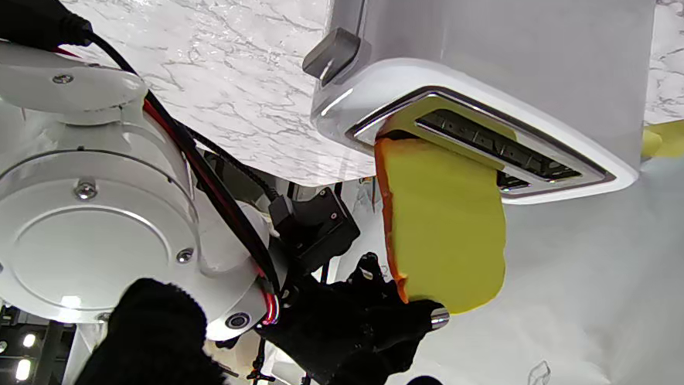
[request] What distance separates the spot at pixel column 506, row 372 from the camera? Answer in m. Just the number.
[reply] 0.798
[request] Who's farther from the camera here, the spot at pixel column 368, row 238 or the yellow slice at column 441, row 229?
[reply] spot at pixel column 368, row 238
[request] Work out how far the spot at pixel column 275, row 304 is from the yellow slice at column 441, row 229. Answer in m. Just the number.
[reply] 0.138
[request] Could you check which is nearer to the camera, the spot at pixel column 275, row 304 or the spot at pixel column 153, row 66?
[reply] spot at pixel column 275, row 304
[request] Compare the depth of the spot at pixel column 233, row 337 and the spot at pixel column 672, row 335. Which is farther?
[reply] spot at pixel column 672, row 335
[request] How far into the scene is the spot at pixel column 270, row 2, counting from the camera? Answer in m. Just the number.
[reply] 0.446
